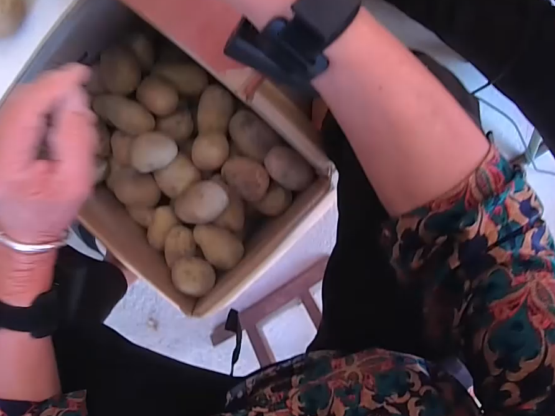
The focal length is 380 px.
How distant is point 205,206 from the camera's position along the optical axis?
0.494 metres

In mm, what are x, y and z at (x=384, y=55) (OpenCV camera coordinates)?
(55, -74, 173)

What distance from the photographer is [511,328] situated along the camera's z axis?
166 mm

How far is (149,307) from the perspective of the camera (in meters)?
0.754

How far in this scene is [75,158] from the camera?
20.3 cm

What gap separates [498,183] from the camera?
0.626 ft

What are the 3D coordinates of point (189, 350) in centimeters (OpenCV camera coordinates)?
(-18.3, 31.0, 77.1)

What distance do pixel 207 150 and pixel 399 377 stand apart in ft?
1.294

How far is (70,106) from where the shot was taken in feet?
0.633

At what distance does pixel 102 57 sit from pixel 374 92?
449 mm

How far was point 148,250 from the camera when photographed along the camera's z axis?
0.538m

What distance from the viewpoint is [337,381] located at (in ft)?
0.840

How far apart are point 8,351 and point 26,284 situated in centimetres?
5.7

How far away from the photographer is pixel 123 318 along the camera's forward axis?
2.443 feet

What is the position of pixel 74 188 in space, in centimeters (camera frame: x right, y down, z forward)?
(-12.1, -1.1, 20.6)
